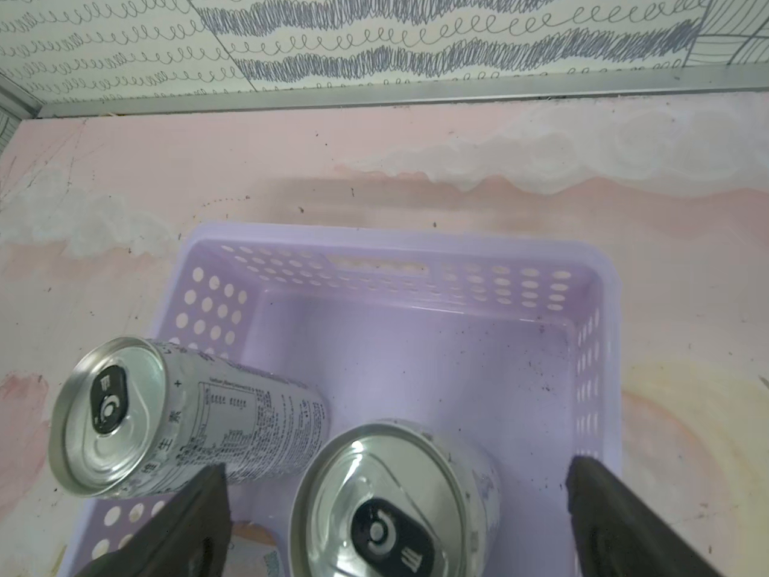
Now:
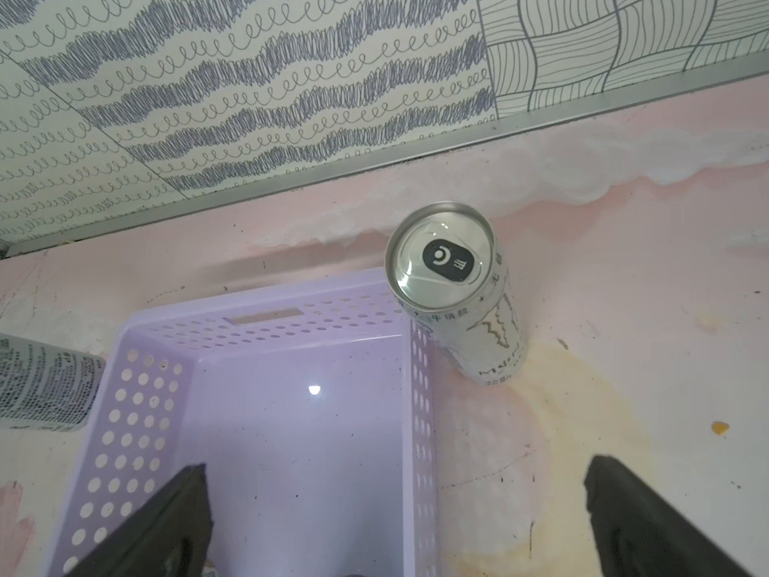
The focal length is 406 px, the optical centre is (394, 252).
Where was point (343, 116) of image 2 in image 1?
[485, 22]
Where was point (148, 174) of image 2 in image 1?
[217, 50]
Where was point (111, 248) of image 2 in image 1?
[162, 132]
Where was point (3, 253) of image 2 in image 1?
[34, 112]
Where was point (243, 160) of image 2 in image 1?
[338, 56]
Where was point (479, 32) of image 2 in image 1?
out of view
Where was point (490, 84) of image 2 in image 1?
[701, 16]
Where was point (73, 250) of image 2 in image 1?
[116, 125]
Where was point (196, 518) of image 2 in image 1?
on the gripper
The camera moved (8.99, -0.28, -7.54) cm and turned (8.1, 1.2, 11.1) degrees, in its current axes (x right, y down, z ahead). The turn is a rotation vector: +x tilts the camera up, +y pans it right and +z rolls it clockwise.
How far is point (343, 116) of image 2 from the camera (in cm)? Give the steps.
In image 1: (485, 22)
Lens distortion: small, but non-square pixels can throw off triangulation
Depth by eye ≈ 42.4 cm
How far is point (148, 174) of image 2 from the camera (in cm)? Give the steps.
In image 1: (217, 50)
Lens distortion: small, but non-square pixels can throw off triangulation
Depth by eye ≈ 50.9 cm
